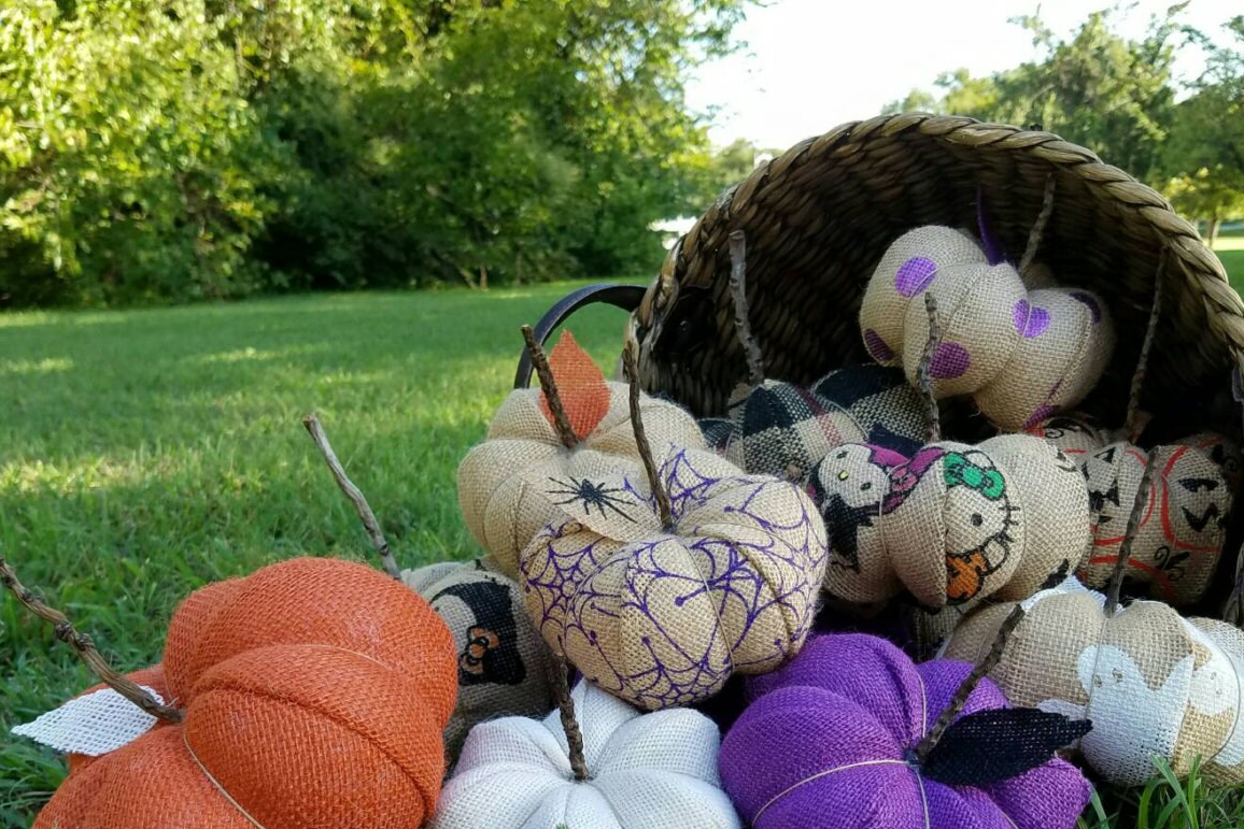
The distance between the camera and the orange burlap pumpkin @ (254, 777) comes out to 19.5 in.
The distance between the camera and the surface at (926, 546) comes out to 24.4 in.
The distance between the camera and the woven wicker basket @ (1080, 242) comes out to 30.8 in.
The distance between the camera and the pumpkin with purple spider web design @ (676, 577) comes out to 22.4 in.
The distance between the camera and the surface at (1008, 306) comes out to 28.3 in.
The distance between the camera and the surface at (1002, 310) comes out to 28.2 in.
